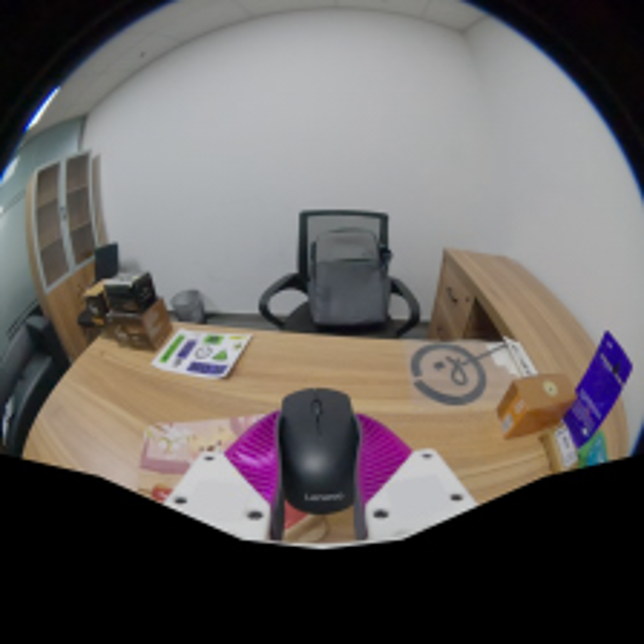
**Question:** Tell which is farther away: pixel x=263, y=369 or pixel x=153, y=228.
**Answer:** Pixel x=153, y=228

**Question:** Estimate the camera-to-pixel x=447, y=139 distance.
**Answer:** Approximately 104 centimeters

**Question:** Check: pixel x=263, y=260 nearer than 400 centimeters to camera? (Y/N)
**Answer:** Y

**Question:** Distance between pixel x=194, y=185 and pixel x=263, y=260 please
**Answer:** Approximately 76 centimeters

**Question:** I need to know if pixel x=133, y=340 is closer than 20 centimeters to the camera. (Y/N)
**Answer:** N

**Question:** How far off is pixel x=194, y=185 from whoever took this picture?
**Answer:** Approximately 138 centimeters

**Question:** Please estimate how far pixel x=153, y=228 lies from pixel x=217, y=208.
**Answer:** Approximately 64 centimeters

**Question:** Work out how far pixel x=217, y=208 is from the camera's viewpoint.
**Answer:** Approximately 147 centimeters

